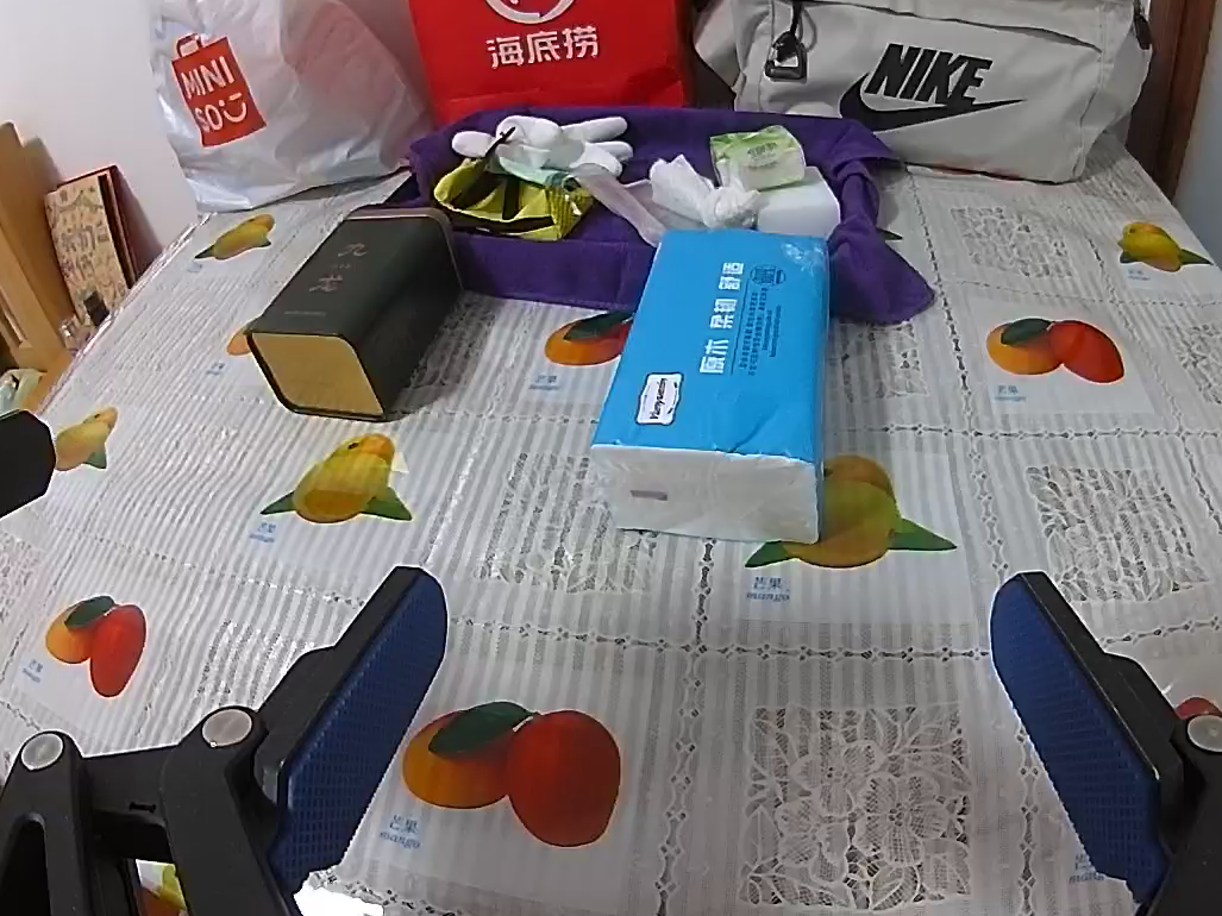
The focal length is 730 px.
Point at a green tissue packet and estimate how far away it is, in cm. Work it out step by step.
Pixel: (759, 157)
Endpoints: (715, 168), (803, 152)
Span in the image = √((803 - 715)² + (168 - 152)²) = 89 px
True span ≈ 5.6 cm
Depth = focal length × true span / span in the image = 730 × 5.6 / 89 = 45.9 cm
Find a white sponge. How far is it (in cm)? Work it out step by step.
Pixel: (801, 211)
Endpoints: (760, 196), (839, 208)
Span in the image = √((839 - 760)² + (208 - 196)²) = 80 px
True span ≈ 4.8 cm
Depth = focal length × true span / span in the image = 730 × 4.8 / 80 = 43.8 cm
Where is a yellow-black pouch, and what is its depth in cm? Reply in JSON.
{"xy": [503, 199], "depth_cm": 49.2}
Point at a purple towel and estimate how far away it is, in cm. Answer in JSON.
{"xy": [563, 270], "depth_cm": 42.2}
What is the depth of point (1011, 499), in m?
0.312
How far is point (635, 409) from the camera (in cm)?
28.8
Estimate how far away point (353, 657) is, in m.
0.080
